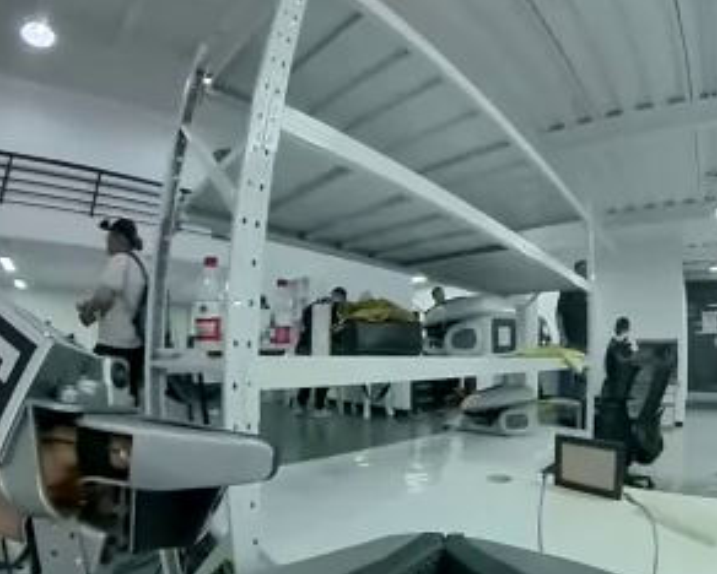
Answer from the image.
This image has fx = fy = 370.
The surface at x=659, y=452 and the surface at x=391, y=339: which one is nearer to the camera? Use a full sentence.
Of the surface at x=659, y=452 and the surface at x=391, y=339, the one in front from the camera's view is the surface at x=391, y=339.
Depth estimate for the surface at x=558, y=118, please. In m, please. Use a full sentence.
The z-distance from the camera to the surface at x=558, y=118 is 2.591m.
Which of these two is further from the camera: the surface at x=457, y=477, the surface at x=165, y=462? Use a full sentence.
For the surface at x=457, y=477 versus the surface at x=165, y=462, the deeper object is the surface at x=457, y=477.
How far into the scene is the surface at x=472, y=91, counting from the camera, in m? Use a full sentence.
The distance from the camera to the surface at x=472, y=91 is 1.083m.
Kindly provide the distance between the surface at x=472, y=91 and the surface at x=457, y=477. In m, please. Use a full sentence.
Taking depth into account, the surface at x=472, y=91 and the surface at x=457, y=477 are 1.109m apart.
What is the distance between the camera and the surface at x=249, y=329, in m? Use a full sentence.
The estimated depth of the surface at x=249, y=329 from the camera is 0.547m.
